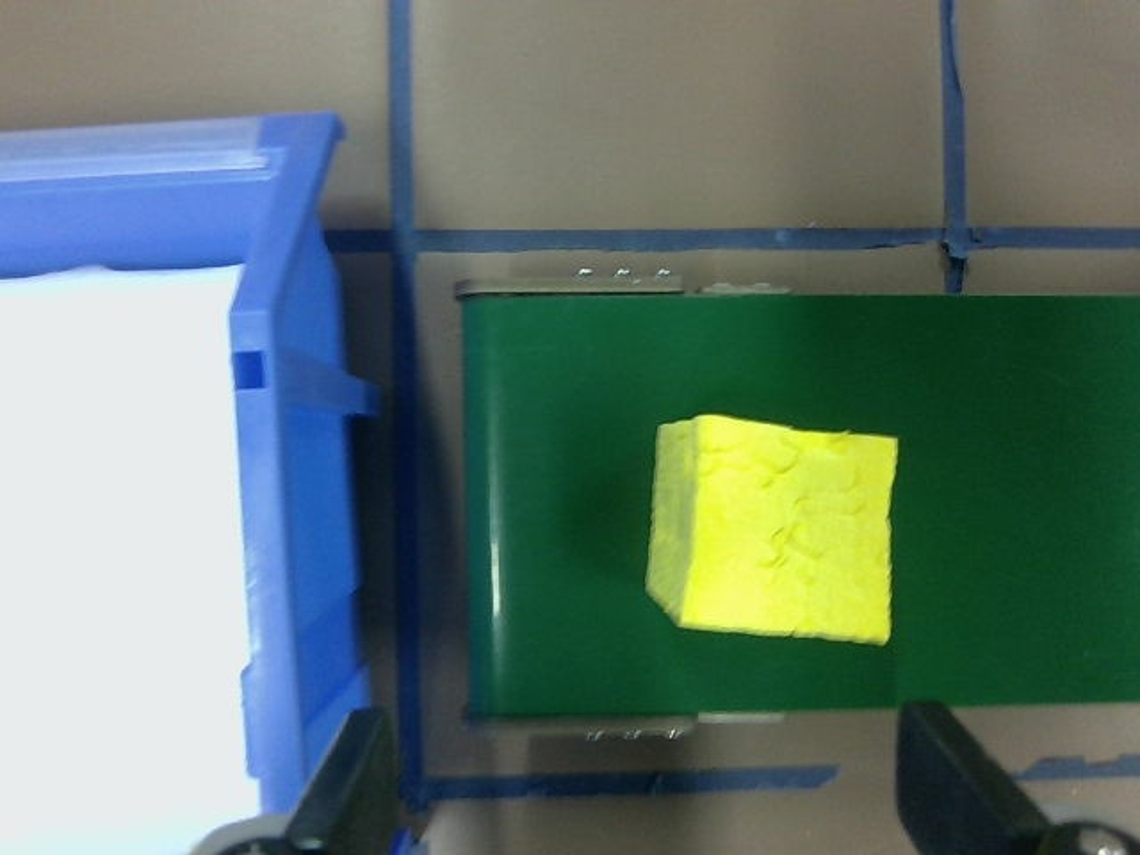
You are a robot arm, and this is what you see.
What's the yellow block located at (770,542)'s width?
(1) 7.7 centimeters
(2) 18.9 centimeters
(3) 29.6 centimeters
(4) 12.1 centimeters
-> 1
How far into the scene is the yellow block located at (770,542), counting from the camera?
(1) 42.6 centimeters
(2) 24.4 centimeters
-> 2
